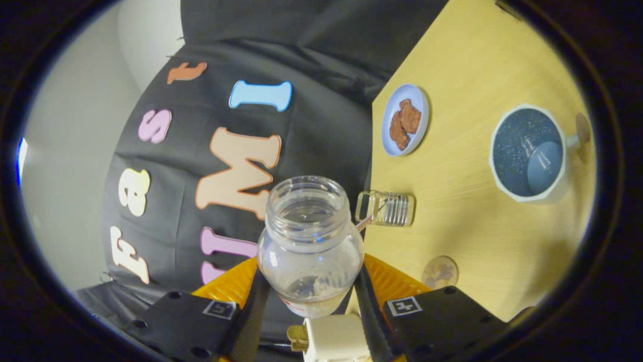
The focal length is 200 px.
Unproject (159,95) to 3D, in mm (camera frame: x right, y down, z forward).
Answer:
(-901, -543, 708)

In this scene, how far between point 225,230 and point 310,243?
25.70 inches

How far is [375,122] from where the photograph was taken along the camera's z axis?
643 mm

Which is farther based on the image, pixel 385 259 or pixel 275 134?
pixel 275 134

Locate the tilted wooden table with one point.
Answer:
[483,236]

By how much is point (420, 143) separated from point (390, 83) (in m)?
0.335

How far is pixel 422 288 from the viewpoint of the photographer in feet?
0.270

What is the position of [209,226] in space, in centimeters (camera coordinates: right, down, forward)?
(-40.5, 19.2, 61.7)

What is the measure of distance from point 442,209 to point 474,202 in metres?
0.067

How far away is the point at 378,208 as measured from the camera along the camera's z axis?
35.6 cm

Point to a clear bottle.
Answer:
(309,242)

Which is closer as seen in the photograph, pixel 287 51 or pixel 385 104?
pixel 385 104

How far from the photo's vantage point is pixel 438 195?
296 mm

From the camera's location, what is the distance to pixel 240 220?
634 millimetres

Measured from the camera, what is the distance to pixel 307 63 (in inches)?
31.13

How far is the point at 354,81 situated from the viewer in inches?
31.68

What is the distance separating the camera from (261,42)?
743 millimetres

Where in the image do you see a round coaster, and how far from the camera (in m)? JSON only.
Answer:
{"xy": [439, 271], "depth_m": 0.234}

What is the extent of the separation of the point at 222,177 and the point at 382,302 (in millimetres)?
704

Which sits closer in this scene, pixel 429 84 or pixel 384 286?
pixel 384 286

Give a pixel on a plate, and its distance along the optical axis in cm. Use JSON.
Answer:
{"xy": [405, 119], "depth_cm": 41.6}

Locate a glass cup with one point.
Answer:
[388,208]
